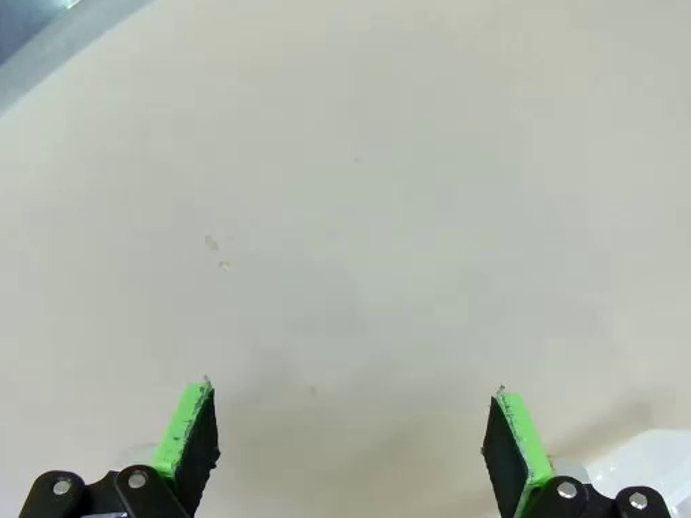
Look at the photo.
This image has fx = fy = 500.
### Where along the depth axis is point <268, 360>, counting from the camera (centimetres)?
23.9 cm

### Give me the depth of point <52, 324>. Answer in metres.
0.254 m

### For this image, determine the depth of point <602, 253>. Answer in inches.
9.0 in

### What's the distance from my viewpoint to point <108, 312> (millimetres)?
251 mm

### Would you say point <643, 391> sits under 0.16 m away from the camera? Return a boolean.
false

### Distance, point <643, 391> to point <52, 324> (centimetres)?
32.9 cm

